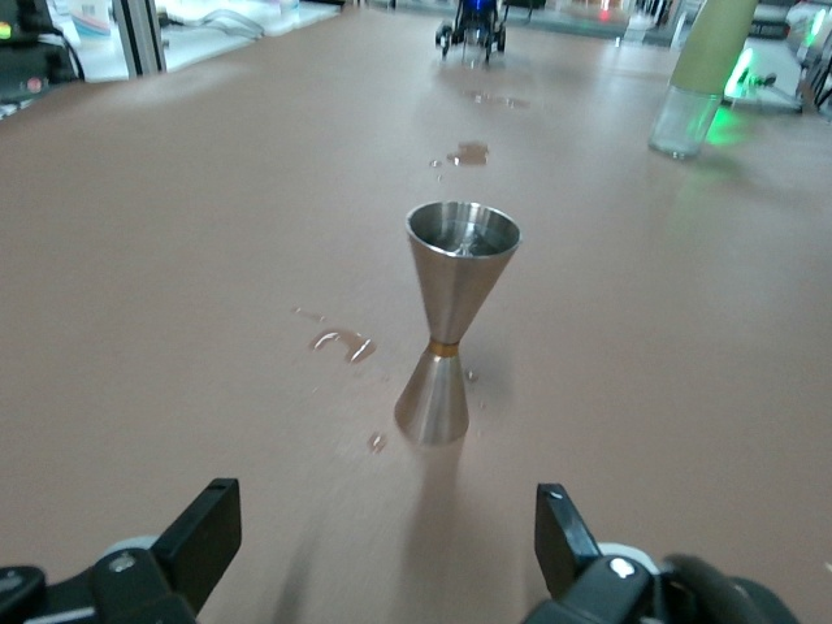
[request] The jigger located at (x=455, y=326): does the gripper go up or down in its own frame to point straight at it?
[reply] Up.
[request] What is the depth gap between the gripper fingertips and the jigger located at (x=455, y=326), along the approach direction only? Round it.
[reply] 7 cm.
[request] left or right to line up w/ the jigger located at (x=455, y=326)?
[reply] Right.
